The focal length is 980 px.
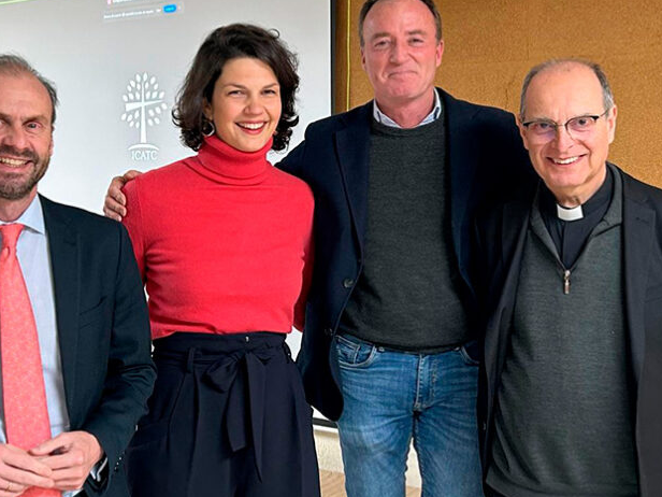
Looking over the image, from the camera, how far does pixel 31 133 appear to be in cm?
189

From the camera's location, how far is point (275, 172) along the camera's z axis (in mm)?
2407

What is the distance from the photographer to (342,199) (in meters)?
2.43

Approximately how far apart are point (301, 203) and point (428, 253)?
13.1 inches

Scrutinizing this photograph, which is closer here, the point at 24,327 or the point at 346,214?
the point at 24,327

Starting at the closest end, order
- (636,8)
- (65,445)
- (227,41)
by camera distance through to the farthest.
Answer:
(65,445) → (227,41) → (636,8)

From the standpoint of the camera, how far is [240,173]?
2.26m

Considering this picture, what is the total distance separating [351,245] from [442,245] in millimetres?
218

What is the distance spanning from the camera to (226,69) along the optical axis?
7.35 ft

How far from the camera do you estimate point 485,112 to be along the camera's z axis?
249cm

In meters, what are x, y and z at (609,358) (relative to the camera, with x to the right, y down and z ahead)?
(0.58, 0.23, 2.04)

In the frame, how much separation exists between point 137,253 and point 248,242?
0.84ft

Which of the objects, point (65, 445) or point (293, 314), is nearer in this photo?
point (65, 445)

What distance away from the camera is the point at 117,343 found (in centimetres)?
199

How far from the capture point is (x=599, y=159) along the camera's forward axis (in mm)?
2074

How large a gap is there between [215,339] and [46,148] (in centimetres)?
56

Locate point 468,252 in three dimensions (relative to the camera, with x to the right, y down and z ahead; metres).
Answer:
(0.33, 0.01, 2.35)

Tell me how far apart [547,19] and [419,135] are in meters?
1.99

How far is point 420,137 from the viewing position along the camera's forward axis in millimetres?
2449

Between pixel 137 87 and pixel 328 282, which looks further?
pixel 137 87

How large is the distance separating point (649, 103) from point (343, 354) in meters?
2.14

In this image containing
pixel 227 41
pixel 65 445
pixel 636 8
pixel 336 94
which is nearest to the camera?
pixel 65 445

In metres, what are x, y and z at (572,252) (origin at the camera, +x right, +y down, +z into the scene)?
(0.51, 0.01, 2.09)
